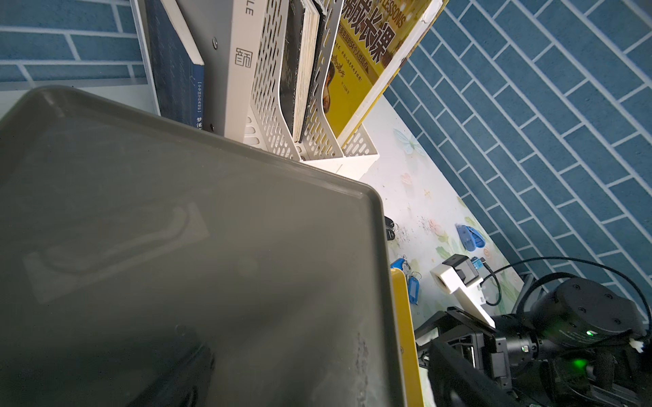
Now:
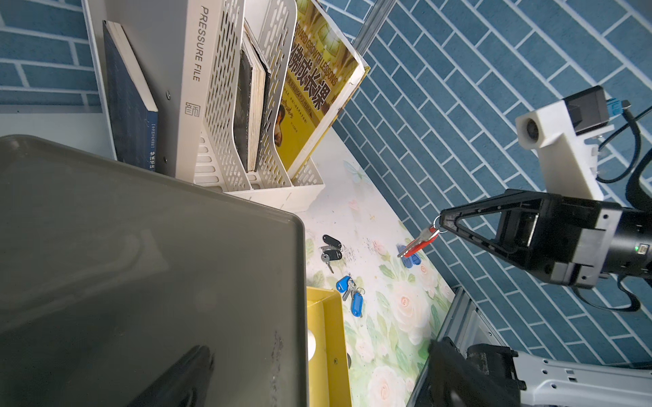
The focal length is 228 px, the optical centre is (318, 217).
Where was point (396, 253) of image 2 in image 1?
[455, 233]
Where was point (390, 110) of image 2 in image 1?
[454, 63]
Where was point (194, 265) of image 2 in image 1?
[258, 247]
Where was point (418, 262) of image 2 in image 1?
[481, 244]
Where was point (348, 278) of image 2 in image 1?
[403, 261]
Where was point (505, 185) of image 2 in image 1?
[613, 150]
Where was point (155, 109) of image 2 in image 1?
[201, 62]
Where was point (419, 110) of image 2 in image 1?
[494, 60]
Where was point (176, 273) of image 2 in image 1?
[238, 258]
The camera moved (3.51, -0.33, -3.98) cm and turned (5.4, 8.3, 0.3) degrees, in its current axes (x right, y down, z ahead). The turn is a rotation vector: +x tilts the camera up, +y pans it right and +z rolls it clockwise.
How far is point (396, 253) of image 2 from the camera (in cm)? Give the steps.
Match in image 1: (455, 233)
Lens distortion: small
With the camera's turn undone = (455, 233) rotated by (-5.4, -8.3, -0.3) degrees = (415, 252)
Parallax in x = 415 - 396 = 19 px
Pixels from centre = 415 - 318 = 97 px
Depth = (focal length * move right - pixels from centre * move ahead) / parallax = (228 * 3.51 - 97 * (-3.98)) / 19 = (800.28 - (-386.06)) / 19 = 1186.34 / 19 = 62.4 cm
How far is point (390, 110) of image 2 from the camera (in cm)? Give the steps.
Match in image 1: (454, 63)
Lens distortion: small, but non-square pixels can throw off triangulation
Depth ≈ 70.5 cm
